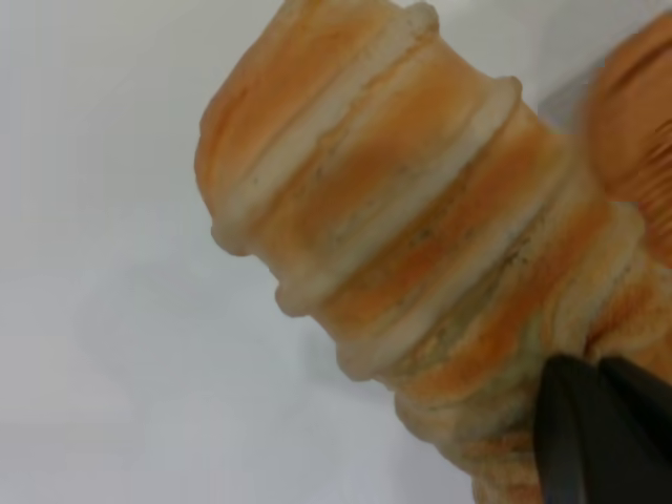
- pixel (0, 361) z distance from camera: 37.5 centimeters.
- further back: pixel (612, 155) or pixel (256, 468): Pixel (256, 468).
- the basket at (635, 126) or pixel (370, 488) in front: The basket at (635, 126).
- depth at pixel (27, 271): 36.9 centimeters.
